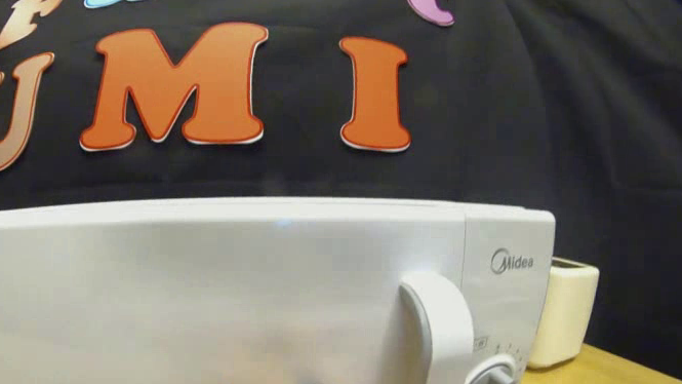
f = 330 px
range to pixel x=79, y=195 ... 46.7 cm
camera-nearest of pixel x=367, y=145 and pixel x=244, y=207 ... Pixel x=244, y=207
pixel x=521, y=288 vs pixel x=565, y=188 closest ... Pixel x=521, y=288
camera range to pixel x=469, y=64 ... 73.7 cm
pixel x=278, y=70 z distance from camera ... 59.1 cm
